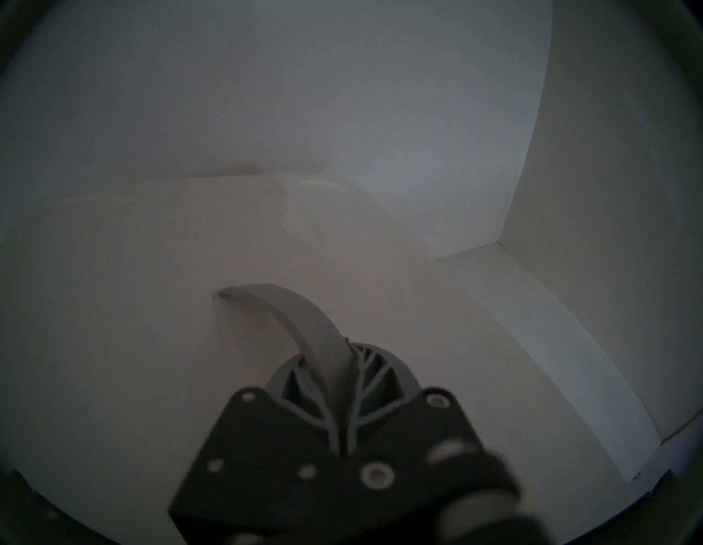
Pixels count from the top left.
Depth of the surface at (466, 92) from the viewer? Use mm. Just the number. 355
In terms of depth, which comes first from the camera: the surface at (455, 229) or the surface at (551, 149)? surface at (551, 149)
For this photo, is the surface at (496, 264) or the surface at (443, 69) closer to the camera? surface at (443, 69)
I want to know how far the surface at (496, 264) is from the surface at (455, 229). Use mm. Just the number. 120
I want to know how far the surface at (254, 64) is from the camera. Use mm. Just the number. 268
What's the camera's distance to the surface at (408, 19)? Use mm. Just the number. 274
